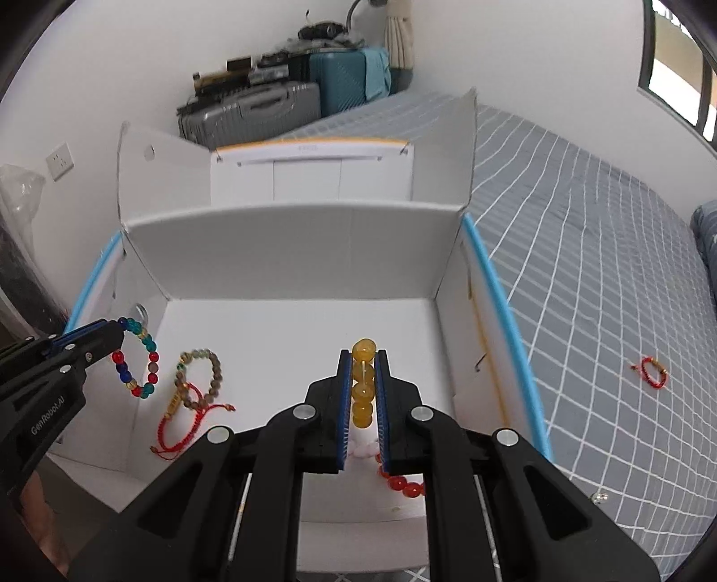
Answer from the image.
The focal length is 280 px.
[request] How far off is the box located at (x=291, y=242) from whoever took this picture, in centimetres? Roughly is fine. Write numbers in words.
[reply] Twenty-three centimetres
[request] How much is the distance from the grey checked bed located at (x=583, y=224) to the spot at pixel (x=448, y=69), in centimetres? Roughly is fine. Write numbers in words.
[reply] Ninety centimetres
[request] How far away does the grey checked bed located at (x=583, y=224) sit from the point where this was shot, in centimetres? Roughly is fine. Write numbers in words.
[reply] Forty-seven centimetres
[request] Could you estimate how far the spot at pixel (x=382, y=329) is from the camera, in centimetres? Roughly is fine. Write numbers in words.
[reply] Twenty-seven centimetres
[request] What's the camera's distance to the spot at pixel (x=178, y=218), in centimetres? Roughly is fine. Write numbers in words.
[reply] Twenty centimetres
[request] I'm checking: the spot at pixel (x=406, y=237) further than 30 centimetres from the camera? Reply YES or NO.
[reply] NO
